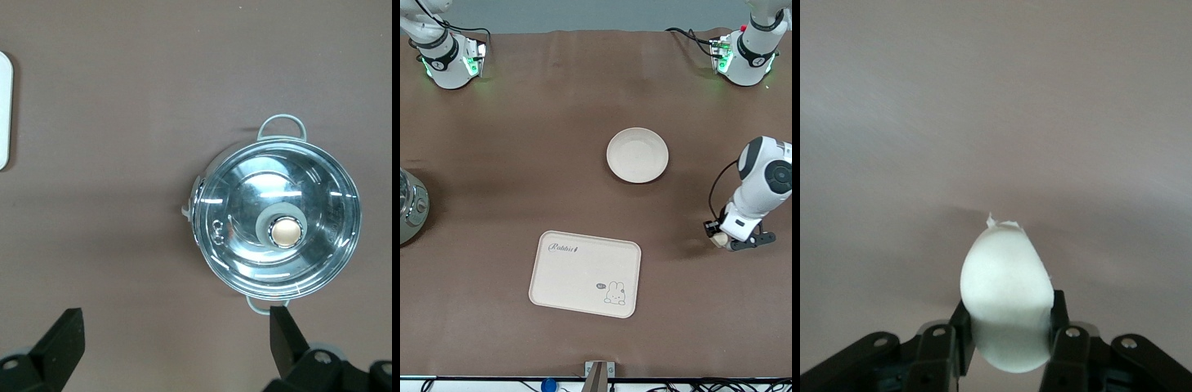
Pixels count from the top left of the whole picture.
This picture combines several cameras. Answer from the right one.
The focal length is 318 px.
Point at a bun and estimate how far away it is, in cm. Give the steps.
Pixel: (1006, 298)
Opposite edges: (964, 307), (1051, 281)
Apparent span = √((1051 - 964)² + (307 - 281)²) = 91 px
True span ≈ 3.9 cm
Distance = focal length · true span / apparent span = 318 · 3.9 / 91 = 13.6 cm
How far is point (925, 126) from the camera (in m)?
0.18
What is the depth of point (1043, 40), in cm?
18.2
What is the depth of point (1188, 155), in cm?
19.7
